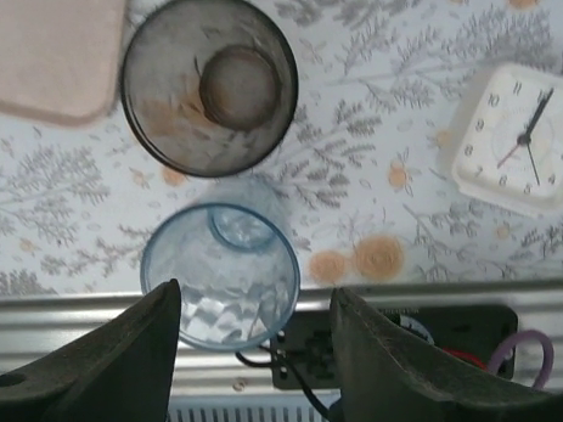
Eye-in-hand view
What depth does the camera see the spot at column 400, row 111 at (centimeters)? 35.6 centimeters
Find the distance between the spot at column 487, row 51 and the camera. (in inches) 13.6 inches
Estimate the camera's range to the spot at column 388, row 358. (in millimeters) 88 millimeters
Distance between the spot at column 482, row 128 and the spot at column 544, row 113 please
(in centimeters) 3.9 centimeters
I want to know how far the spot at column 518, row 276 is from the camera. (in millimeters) 385 millimeters
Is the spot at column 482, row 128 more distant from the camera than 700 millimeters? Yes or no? no
